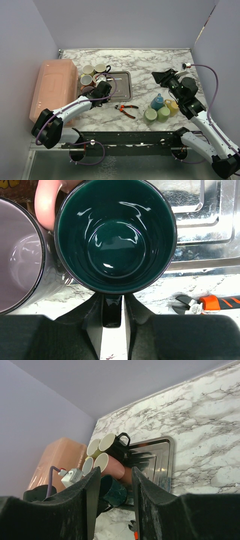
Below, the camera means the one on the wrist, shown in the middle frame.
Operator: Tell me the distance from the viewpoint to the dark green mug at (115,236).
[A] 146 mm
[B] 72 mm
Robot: [A]
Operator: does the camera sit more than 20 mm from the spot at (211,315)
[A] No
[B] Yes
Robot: [B]
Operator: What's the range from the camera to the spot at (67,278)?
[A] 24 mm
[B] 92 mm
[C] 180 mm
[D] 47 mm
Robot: [C]
